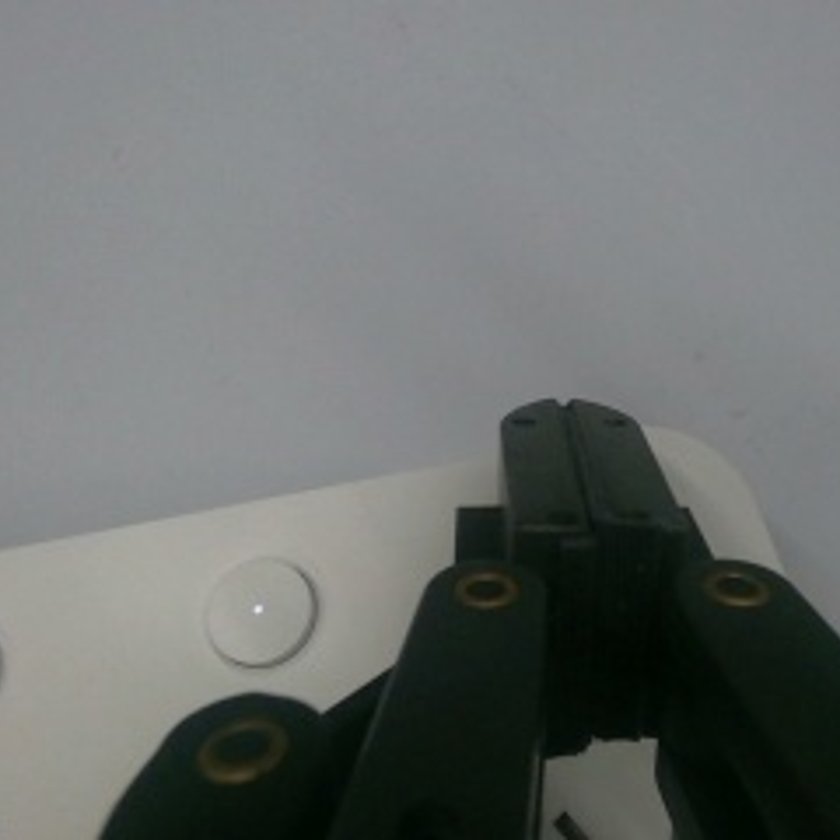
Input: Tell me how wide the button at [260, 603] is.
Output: around 1.4 centimeters
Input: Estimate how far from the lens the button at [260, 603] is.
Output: around 10.1 centimeters
